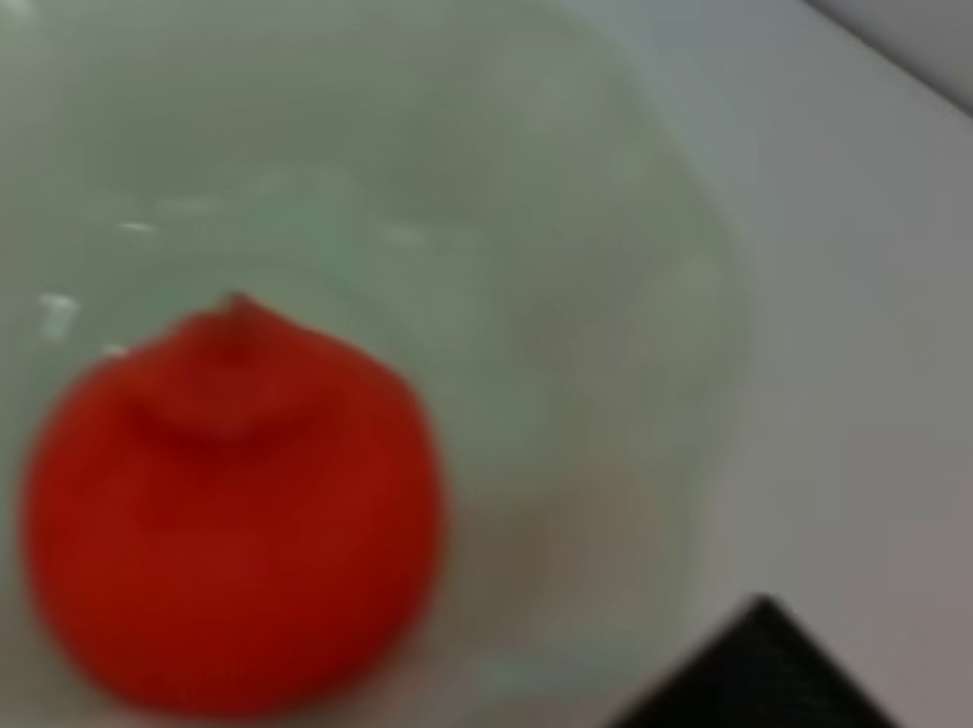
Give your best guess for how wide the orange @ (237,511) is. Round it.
Probably around 8 centimetres.
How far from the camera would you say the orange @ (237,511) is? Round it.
I'd estimate 33 centimetres.
